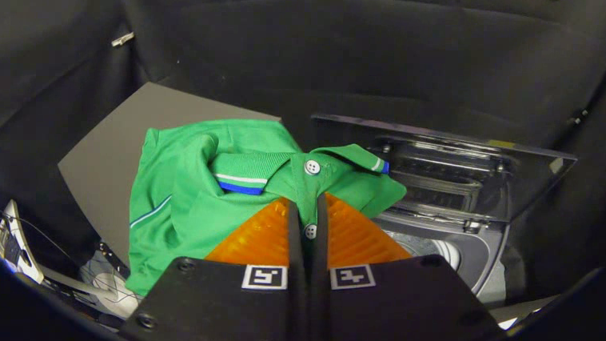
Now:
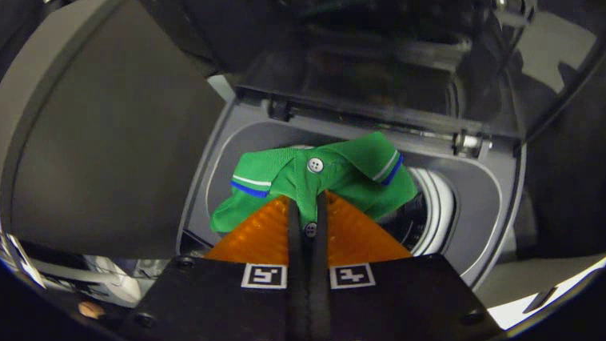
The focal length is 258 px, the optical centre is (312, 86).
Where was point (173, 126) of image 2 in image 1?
hidden
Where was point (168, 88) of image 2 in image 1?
hidden
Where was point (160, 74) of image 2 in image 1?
hidden
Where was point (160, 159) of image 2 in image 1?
hidden
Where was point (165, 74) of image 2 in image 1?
hidden
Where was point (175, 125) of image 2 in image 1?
hidden
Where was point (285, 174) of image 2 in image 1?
moved
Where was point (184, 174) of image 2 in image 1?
hidden
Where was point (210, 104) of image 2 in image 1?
hidden
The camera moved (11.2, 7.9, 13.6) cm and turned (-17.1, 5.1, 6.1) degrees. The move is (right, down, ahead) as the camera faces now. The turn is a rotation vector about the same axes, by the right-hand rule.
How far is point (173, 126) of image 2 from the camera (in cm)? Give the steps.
Same point in image 1: hidden, so can't triangulate
Depth by eye ~ 32.4 cm
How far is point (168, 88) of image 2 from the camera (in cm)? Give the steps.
Same point in image 1: hidden, so can't triangulate
Depth by eye ~ 31.5 cm
